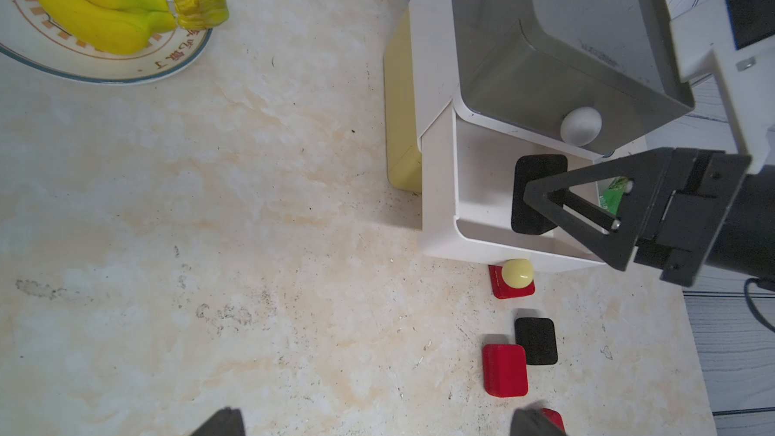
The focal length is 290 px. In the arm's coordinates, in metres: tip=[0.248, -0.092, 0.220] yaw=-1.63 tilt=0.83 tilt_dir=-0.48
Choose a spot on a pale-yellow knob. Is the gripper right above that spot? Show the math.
Pale-yellow knob: pixel (519, 273)
Spot straight below the gripper: (281, 366)
Offset right in the image ≈ 0.203 m
Offset up in the image ≈ 0.079 m
Image right, in the arm's axes = (cos(yaw), sin(yaw)) = (cos(-1.63), sin(-1.63)) = (-0.059, -0.998)
Image up, in the arm's axes = (-sin(yaw), cos(yaw)) = (0.998, -0.059)
Move = offset right × image right + offset up × image up = 0.203 × (-0.059, -0.998) + 0.079 × (0.998, -0.059) = (0.067, -0.207) m
Goal = tip + move = (0.248, -0.092) + (0.067, -0.207) = (0.315, -0.299) m
Distance to move = √(0.067² + (-0.207)²) = 0.218 m
Lined up (within 0.02 m)? 0.218 ≥ 0.02, so no
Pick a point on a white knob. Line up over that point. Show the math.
White knob: pixel (582, 121)
Spot straight below the gripper: (281, 366)
Offset right in the image ≈ 0.196 m
Offset up in the image ≈ 0.180 m
Image right, in the arm's axes = (cos(yaw), sin(yaw)) = (cos(-1.63), sin(-1.63)) = (-0.059, -0.998)
Image up, in the arm's axes = (-sin(yaw), cos(yaw)) = (0.998, -0.059)
Move = offset right × image right + offset up × image up = 0.196 × (-0.059, -0.998) + 0.180 × (0.998, -0.059) = (0.168, -0.206) m
Goal = tip + move = (0.248, -0.092) + (0.168, -0.206) = (0.416, -0.298) m
Distance to move = √(0.168² + (-0.206)²) = 0.266 m
Lined up already (within 0.02 m)? 0.266 ≥ 0.02, so no
